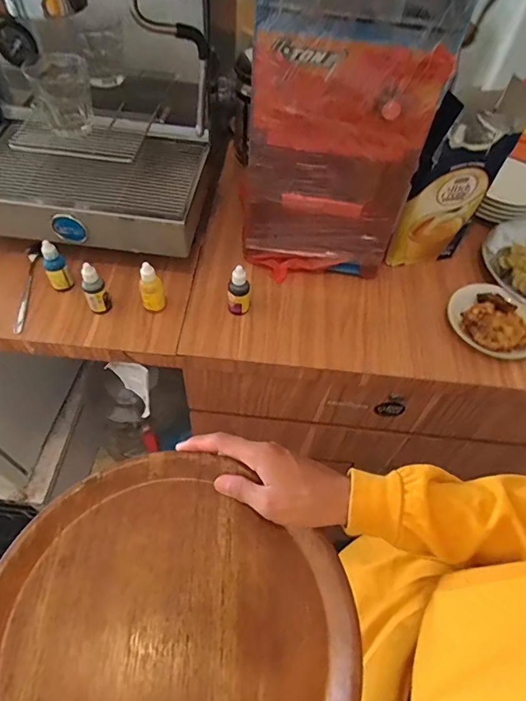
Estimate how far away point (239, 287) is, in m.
0.61
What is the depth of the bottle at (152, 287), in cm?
61.5
